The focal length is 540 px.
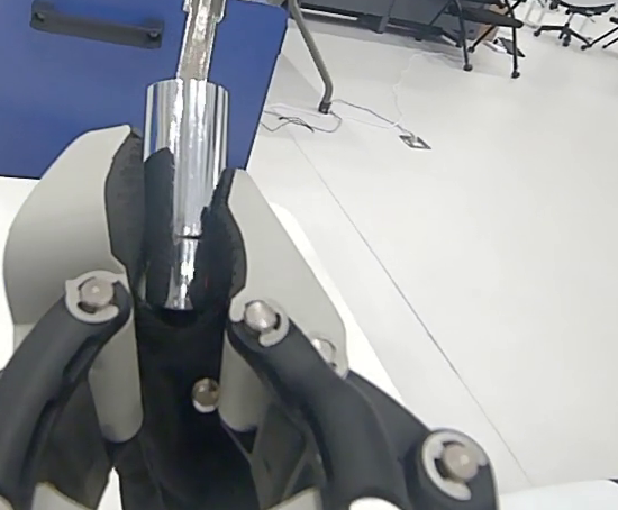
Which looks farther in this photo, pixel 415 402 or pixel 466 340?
pixel 466 340

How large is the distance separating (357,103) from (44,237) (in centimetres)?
302.7

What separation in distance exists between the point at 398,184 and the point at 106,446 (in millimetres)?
2311

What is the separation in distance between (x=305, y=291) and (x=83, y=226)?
0.136ft

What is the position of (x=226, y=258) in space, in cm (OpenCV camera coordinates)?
(-1.6, 0.1, 10.9)

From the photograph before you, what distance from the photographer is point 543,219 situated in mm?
2496

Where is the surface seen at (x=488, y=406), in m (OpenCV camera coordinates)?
(0.429, 0.365, 1.498)

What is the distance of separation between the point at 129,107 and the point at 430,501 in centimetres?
57.6

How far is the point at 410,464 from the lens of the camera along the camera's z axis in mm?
82

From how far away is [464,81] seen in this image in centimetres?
399.2

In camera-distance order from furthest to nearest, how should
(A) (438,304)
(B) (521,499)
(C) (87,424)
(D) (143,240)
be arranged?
(A) (438,304) → (B) (521,499) → (D) (143,240) → (C) (87,424)

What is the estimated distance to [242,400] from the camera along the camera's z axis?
0.091 metres

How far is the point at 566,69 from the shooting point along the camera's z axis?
17.082 ft

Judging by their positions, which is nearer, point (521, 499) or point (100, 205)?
point (100, 205)

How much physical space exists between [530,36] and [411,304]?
5.383m

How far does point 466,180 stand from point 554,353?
102.3 cm

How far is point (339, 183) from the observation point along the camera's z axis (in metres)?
2.208

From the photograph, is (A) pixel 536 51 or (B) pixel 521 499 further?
(A) pixel 536 51

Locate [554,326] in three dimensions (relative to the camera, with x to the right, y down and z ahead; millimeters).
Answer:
(742, 211, 1885)

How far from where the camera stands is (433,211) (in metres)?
2.244

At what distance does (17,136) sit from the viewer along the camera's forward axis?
56.3 centimetres

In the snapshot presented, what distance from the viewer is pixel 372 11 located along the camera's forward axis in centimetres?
439.2

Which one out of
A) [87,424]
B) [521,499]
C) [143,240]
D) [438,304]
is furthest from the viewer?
[438,304]
